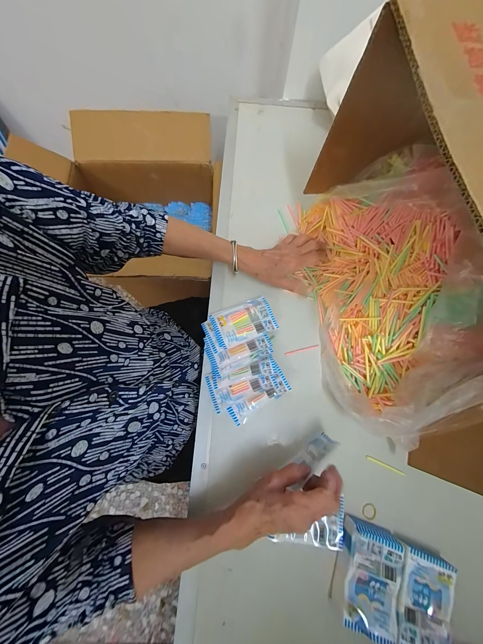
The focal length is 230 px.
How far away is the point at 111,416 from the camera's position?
10.40 inches

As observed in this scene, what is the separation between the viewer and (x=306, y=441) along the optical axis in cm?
38.2

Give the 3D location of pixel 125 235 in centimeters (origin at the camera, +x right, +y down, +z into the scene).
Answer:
(-16.3, -12.2, 32.5)

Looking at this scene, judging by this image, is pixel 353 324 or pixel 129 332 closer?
pixel 129 332

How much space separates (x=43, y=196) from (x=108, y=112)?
0.63 metres

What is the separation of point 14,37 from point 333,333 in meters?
0.77

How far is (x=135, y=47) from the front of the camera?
69.3 cm

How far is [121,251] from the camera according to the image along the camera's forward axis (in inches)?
13.30

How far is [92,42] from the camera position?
675 mm

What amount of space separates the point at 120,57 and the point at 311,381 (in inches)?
42.73

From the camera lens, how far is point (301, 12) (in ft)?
1.90

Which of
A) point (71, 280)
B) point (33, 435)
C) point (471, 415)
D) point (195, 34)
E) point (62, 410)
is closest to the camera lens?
point (33, 435)

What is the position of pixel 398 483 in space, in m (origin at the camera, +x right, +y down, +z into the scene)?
(0.259, 0.266, 0.381)

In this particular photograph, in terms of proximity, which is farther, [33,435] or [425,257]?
[425,257]

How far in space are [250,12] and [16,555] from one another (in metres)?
1.10

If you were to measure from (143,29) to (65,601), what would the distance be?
1202 millimetres

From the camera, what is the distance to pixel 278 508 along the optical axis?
264 mm

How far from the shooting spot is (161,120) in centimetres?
62.7

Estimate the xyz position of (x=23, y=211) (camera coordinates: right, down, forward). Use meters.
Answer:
(-0.182, -0.092, 0.192)

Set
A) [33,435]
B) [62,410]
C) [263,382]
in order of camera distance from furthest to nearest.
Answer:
[263,382], [62,410], [33,435]

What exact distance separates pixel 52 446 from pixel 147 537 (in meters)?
0.20

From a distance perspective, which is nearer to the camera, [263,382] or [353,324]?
[263,382]

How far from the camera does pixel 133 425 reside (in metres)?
0.30
